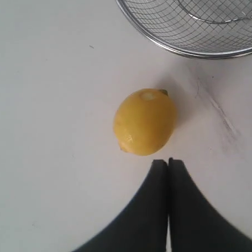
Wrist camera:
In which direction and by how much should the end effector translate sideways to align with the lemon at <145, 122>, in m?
0.018 m to the left
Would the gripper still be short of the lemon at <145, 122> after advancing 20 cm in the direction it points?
no
